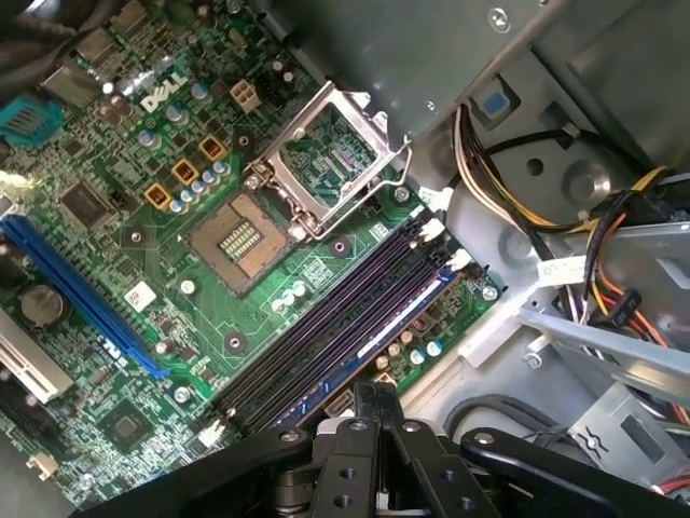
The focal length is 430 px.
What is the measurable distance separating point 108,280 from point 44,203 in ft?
0.165

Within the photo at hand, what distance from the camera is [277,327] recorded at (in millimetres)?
225

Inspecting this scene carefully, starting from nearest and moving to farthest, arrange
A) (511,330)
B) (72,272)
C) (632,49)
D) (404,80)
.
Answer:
(404,80)
(632,49)
(72,272)
(511,330)

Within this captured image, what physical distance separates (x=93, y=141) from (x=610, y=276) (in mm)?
278

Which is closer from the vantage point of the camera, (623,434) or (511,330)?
(623,434)

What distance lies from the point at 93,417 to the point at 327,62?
220 mm

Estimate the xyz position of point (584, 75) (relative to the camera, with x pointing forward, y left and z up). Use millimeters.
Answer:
(225, -128, 101)

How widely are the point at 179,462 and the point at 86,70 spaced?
8.06 inches

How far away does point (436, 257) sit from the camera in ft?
0.706

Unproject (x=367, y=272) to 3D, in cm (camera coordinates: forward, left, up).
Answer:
(22.2, -1.1, -0.4)

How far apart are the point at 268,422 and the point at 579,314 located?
0.572 feet

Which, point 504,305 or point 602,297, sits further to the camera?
point 504,305

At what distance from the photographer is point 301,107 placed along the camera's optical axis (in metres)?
0.223

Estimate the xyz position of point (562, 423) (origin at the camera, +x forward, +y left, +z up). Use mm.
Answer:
(248, -127, -94)

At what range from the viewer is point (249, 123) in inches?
8.69

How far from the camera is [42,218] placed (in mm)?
216

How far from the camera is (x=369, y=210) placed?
22.6cm

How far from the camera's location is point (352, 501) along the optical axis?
7.7cm

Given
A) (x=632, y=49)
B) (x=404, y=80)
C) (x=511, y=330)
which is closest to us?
(x=404, y=80)

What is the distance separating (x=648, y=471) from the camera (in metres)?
0.195

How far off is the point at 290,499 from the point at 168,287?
0.493ft

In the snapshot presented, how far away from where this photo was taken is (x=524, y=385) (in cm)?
24.9

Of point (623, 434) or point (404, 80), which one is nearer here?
point (404, 80)
